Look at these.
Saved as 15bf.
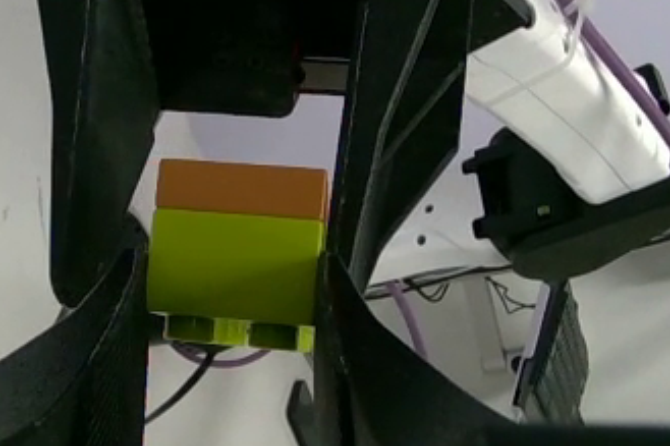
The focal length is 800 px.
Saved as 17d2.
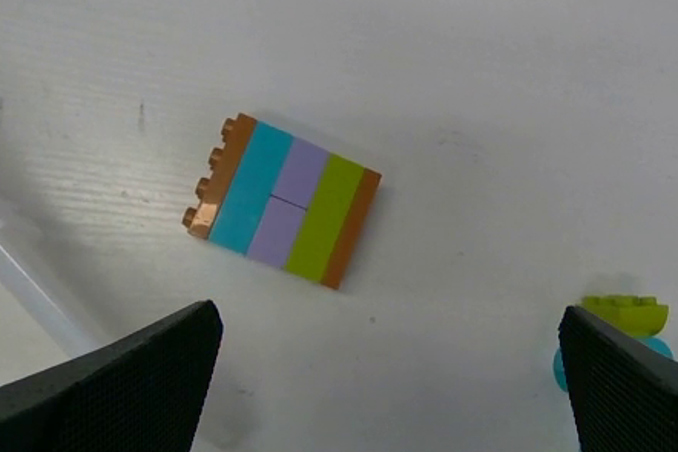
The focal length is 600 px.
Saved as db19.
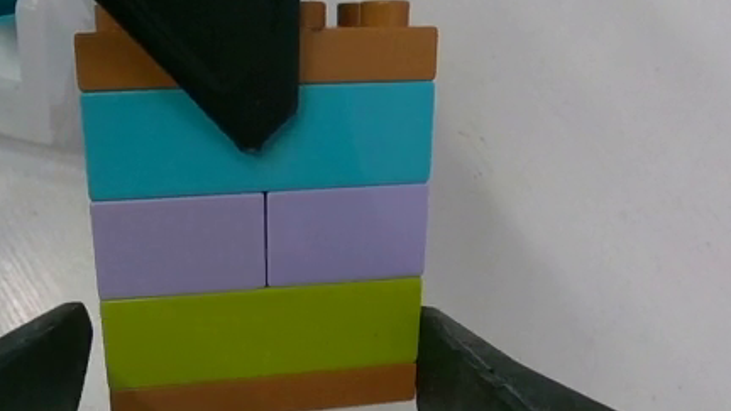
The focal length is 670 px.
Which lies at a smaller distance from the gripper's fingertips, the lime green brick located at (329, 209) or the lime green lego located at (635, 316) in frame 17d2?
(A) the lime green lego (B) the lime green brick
(B) the lime green brick
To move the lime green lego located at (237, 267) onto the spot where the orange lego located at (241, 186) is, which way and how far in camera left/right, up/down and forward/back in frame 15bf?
0.1 cm to the right, 1.4 cm up, 0.5 cm forward.
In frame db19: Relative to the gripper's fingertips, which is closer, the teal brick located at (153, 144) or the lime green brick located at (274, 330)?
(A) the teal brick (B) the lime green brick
(B) the lime green brick
